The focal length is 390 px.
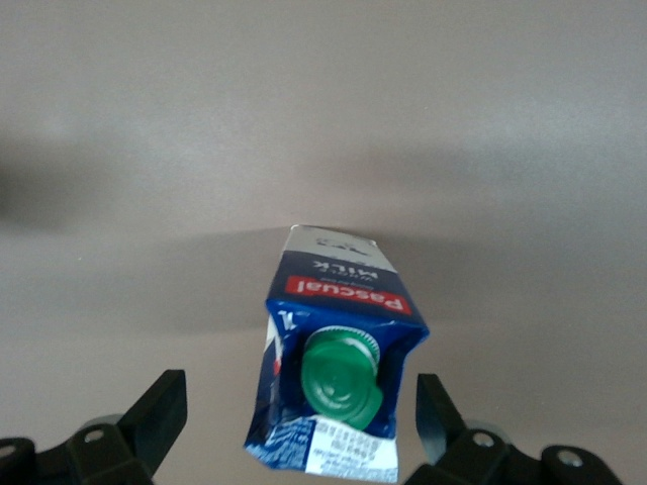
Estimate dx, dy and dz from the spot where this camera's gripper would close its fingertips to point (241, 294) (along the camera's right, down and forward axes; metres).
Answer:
(-0.068, -0.019, 0.193)

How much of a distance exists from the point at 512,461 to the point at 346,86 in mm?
291

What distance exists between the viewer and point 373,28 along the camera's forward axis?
0.312 metres

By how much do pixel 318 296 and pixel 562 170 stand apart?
0.282m

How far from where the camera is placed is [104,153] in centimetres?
32.7

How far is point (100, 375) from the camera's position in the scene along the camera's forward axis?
0.371m

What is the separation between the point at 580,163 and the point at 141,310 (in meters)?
0.415

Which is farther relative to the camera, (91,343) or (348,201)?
(91,343)

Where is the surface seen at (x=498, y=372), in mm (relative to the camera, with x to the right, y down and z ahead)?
(169, 123, 381)

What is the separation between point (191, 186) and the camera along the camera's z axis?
0.335m

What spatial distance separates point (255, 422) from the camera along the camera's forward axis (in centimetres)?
17.0

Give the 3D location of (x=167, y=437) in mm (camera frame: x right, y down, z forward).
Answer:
(-55, 66, 134)

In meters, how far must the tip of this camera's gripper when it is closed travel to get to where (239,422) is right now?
0.260

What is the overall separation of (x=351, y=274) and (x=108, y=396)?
0.306 metres

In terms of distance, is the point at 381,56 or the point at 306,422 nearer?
the point at 306,422

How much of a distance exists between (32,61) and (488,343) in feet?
1.516

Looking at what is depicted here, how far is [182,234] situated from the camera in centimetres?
34.4

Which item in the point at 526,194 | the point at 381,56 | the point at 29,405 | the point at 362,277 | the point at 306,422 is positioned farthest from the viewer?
the point at 29,405

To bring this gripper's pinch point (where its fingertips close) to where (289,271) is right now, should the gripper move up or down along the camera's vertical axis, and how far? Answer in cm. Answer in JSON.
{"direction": "up", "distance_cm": 5.0}

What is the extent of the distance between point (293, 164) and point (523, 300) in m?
0.247

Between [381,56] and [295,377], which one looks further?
[381,56]

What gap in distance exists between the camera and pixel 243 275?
35.3 cm

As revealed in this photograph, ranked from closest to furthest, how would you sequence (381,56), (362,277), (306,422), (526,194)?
(306,422), (362,277), (381,56), (526,194)

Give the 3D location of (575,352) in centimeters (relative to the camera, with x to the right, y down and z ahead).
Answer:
(24.3, 10.3, 37.8)

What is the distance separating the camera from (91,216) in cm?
33.8

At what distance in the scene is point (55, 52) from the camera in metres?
0.309

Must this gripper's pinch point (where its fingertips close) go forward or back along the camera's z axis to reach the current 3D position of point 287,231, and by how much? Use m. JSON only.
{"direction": "forward", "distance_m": 0.182}
